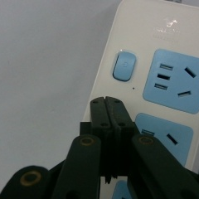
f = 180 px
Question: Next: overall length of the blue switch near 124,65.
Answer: 0.018 m

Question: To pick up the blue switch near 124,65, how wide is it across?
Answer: 0.011 m

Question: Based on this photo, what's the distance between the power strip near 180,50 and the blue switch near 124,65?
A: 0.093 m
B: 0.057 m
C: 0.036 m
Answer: C

